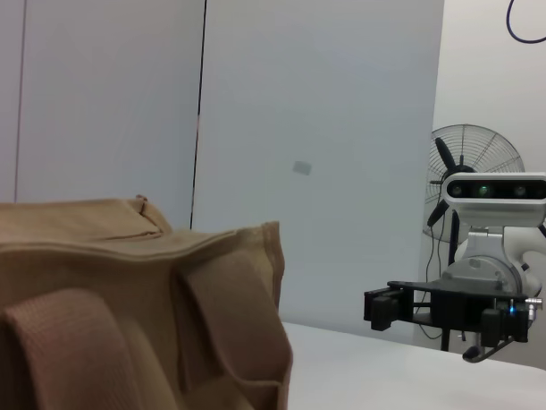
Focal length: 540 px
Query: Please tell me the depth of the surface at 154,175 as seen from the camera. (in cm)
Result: The camera is 85.7 centimetres from the surface at 154,175.
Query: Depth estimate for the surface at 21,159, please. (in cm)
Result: 59.7 centimetres, roughly.
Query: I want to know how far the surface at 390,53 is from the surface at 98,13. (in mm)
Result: Close to 444 millimetres.
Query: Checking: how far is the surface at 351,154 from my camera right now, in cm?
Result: Somewhere near 89.1 centimetres.
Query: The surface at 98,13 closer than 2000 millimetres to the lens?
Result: yep
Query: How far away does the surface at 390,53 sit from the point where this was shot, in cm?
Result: Roughly 87.3 centimetres.
